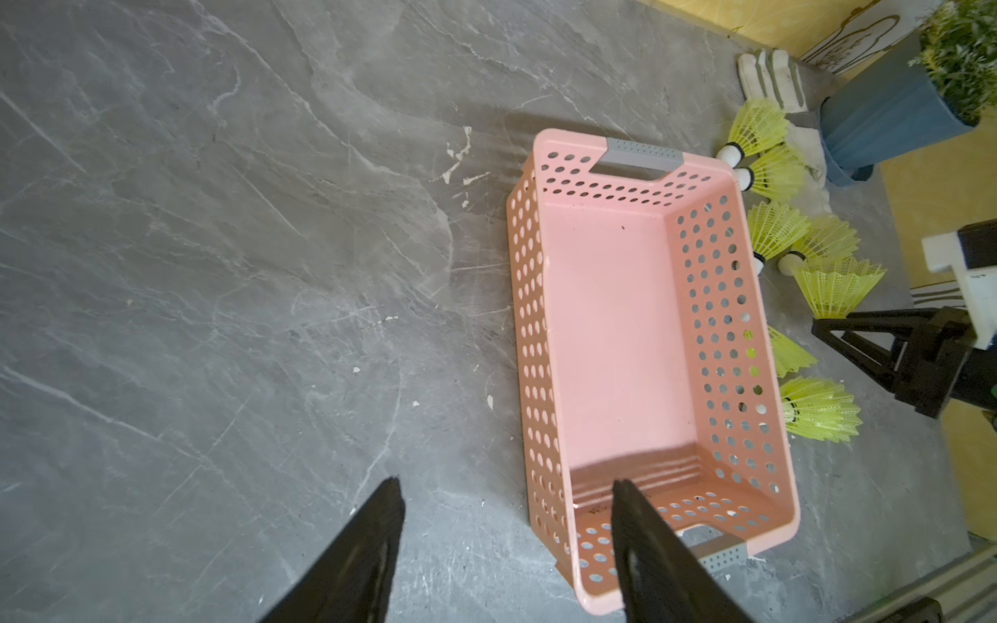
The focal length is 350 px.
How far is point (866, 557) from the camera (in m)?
0.417
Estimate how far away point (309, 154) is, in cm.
27.0
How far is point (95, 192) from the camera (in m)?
0.219
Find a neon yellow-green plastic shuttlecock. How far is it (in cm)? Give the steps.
Pixel: (818, 405)
Edges: (818, 439), (822, 379)
Apparent size = √((822 − 818)² + (439 − 379)²) = 60 px
Real size ≈ 6.0 cm
Depth = focal length × real size ÷ apparent size = 350 × 6.0 ÷ 60 = 35.0 cm
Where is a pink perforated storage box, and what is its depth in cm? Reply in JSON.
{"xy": [649, 388], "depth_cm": 34.4}
